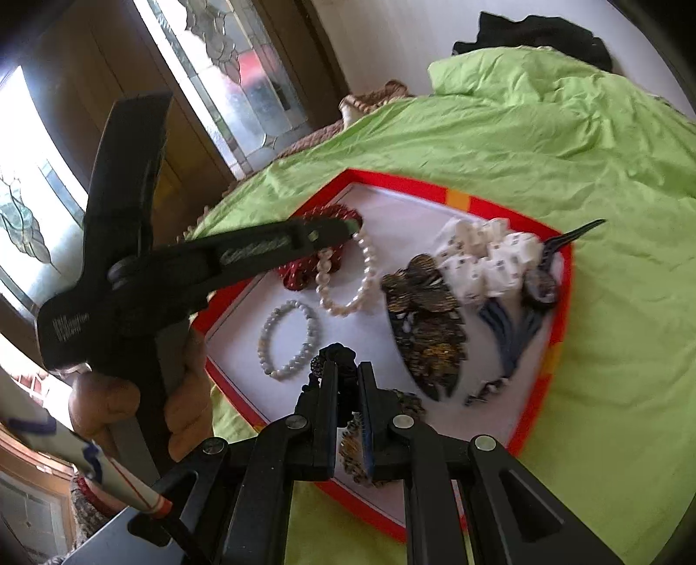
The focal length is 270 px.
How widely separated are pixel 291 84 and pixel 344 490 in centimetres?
108.9

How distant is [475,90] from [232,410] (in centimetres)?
66.0

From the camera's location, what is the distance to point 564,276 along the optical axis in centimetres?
16.5

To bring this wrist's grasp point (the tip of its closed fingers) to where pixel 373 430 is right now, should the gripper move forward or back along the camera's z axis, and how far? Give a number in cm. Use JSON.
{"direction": "back", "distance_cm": 5.5}

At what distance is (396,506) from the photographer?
0.406 ft

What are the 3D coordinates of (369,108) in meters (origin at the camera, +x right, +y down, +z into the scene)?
(0.058, -0.433, 0.488)

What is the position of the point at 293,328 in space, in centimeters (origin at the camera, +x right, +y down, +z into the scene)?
(-4.1, 2.4, 21.7)

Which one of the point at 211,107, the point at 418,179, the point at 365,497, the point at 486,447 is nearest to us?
the point at 486,447

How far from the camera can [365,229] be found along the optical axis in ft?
0.866

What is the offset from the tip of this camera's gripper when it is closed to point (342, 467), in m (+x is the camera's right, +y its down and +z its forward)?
(-0.002, 0.069, 0.015)

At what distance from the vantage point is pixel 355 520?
121mm

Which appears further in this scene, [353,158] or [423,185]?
[353,158]

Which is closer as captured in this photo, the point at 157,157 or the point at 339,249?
the point at 157,157

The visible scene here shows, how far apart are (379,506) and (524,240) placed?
0.199m

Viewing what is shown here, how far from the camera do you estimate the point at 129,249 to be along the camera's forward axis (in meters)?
0.068

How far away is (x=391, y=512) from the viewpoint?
122 millimetres

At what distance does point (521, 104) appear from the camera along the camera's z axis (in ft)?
0.913

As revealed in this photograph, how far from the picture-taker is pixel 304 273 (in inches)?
8.76

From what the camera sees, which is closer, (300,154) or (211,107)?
(300,154)

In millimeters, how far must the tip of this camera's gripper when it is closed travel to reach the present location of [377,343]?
65

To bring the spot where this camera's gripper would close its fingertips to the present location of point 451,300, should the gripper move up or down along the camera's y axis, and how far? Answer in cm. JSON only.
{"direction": "up", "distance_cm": 3.6}

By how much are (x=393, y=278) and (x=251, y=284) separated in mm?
155

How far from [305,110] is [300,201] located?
2.500 feet

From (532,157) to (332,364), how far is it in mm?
401

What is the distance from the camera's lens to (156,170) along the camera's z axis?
72mm

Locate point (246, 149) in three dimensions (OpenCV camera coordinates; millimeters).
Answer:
(-334, -519, 773)

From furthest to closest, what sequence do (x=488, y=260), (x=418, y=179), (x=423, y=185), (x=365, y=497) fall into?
(x=418, y=179) > (x=423, y=185) > (x=488, y=260) > (x=365, y=497)
